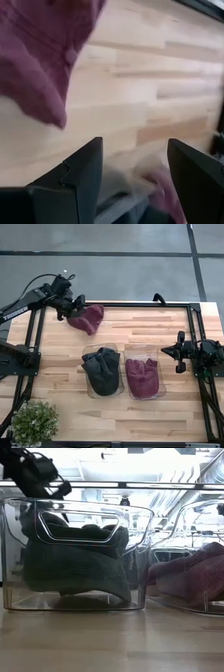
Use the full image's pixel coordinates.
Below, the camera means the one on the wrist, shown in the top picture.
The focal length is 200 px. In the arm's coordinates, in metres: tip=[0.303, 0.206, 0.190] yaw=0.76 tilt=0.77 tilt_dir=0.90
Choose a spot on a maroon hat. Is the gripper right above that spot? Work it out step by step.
Maroon hat: at (15, 50)
Going straight down, the gripper lands at: (38, 108)
Error right in the picture ≈ -0.018 m
Error up in the picture ≈ 0.056 m
Picture right, in the arm's axes = (cos(yaw), sin(yaw)) = (cos(0.76), sin(0.76)) = (0.725, 0.689)
Picture up, in the arm's axes = (-sin(yaw), cos(yaw)) = (-0.689, 0.725)
Move = error right × picture right + error up × picture up = -0.018 × (0.725, 0.689) + 0.056 × (-0.689, 0.725) = (-0.052, 0.028) m
Target = tip + move = (0.303, 0.206) + (-0.052, 0.028) = (0.251, 0.234) m
Length of the move = √((-0.052)² + 0.028²) = 0.059 m
Lined up (within 0.02 m)? 0.059 ≥ 0.02, so no
